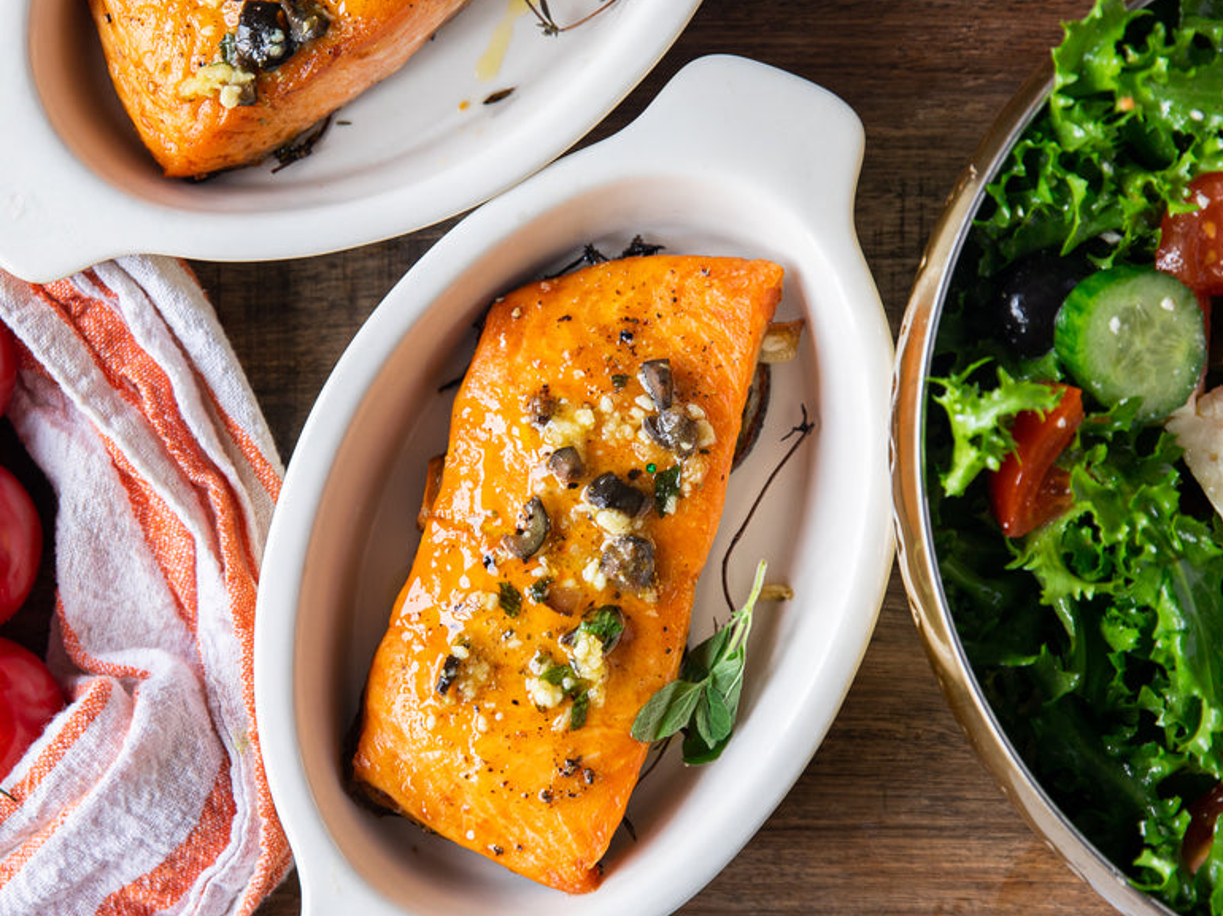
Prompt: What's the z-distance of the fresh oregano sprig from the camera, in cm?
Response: 43.1 cm.

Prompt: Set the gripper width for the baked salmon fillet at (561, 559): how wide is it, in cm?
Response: Around 6.6 cm, I'd say.

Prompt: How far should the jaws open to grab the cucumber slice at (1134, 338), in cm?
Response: Maybe 3.3 cm.

